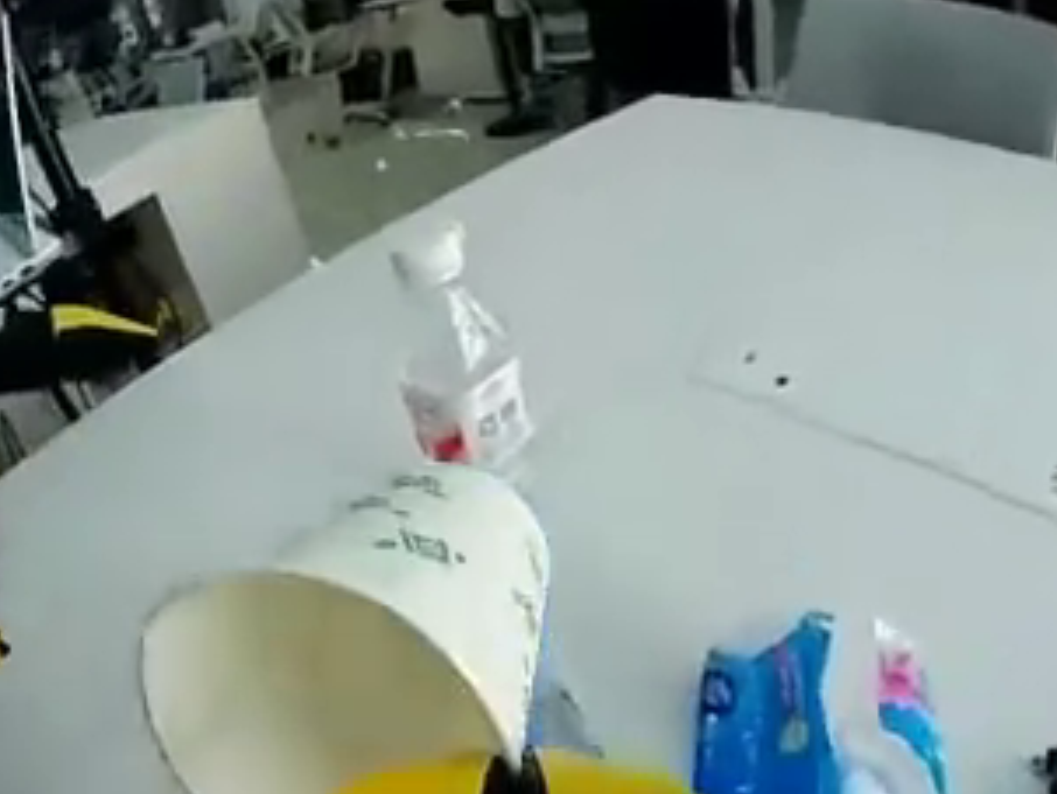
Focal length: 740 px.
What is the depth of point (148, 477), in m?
0.543
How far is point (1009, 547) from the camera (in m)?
0.334
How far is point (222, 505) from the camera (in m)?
0.497
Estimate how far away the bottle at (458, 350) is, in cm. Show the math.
True size: about 4.8 cm
Endpoints: (408, 360), (507, 342)
Apparent size = sqrt((507 - 408)^2 + (360 - 342)^2) = 101 px
Depth = focal length * true size / apparent size = 740 * 4.8 / 101 = 35.2 cm
